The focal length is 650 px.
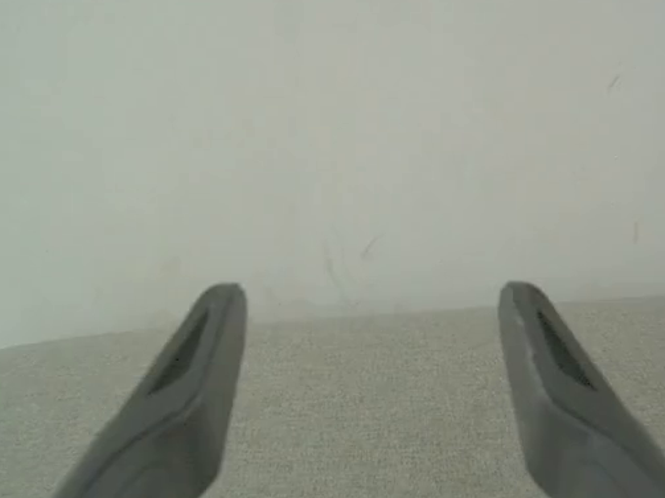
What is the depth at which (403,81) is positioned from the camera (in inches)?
19.24

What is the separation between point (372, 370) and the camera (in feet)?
1.261

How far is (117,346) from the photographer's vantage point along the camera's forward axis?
47.1 centimetres

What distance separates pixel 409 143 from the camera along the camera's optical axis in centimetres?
51.4

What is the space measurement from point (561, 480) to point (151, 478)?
4.9 cm

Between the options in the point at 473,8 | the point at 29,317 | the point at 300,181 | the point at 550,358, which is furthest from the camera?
the point at 29,317

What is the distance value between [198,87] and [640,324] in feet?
1.173

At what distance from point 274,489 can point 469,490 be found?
9.0 centimetres

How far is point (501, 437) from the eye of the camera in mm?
310

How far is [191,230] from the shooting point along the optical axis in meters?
0.574

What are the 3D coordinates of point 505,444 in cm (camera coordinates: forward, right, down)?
(30.6, 8.2, 9.3)

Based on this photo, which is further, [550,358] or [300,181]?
[300,181]

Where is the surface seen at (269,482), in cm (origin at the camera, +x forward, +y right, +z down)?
(31.4, -2.9, 10.9)

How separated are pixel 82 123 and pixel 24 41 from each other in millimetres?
72

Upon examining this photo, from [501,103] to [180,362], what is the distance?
44.4cm

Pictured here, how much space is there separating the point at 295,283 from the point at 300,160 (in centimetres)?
12.1

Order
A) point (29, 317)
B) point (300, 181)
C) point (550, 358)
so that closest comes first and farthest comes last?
point (550, 358), point (300, 181), point (29, 317)

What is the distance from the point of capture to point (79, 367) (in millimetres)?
449

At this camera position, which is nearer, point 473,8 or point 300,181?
point 473,8

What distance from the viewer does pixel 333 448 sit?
0.326m

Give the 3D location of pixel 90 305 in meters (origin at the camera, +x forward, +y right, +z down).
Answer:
(0.625, -0.221, 0.052)

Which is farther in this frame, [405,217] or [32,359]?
[405,217]

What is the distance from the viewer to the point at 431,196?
0.537 metres
